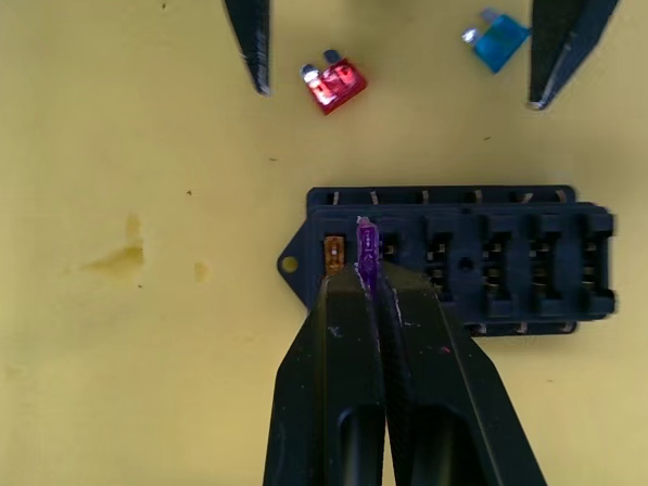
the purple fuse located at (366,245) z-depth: 99 mm
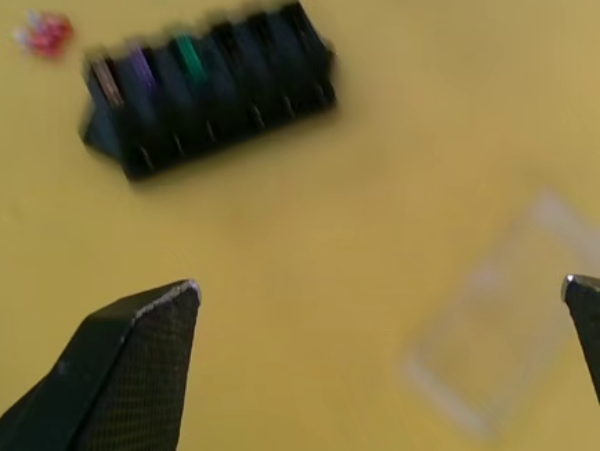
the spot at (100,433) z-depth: 61 mm
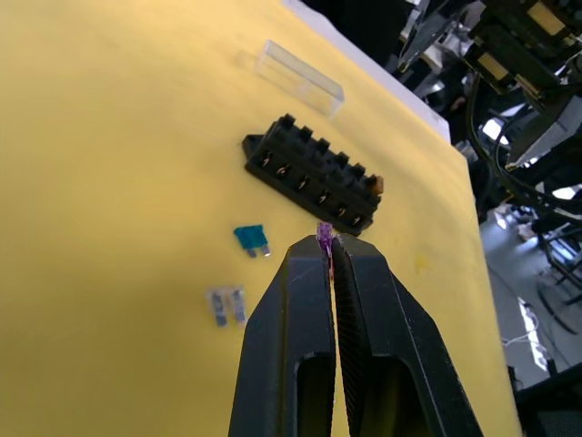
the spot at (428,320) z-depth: 66 mm
